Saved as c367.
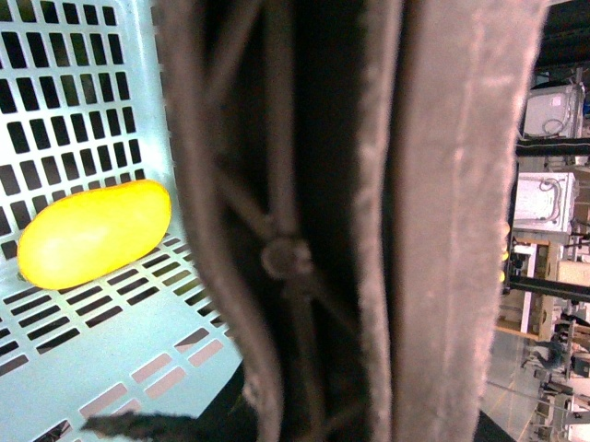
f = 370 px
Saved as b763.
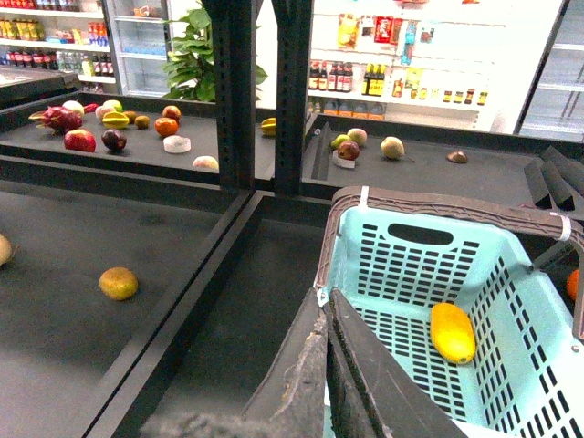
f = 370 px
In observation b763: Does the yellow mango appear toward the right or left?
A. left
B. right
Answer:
B
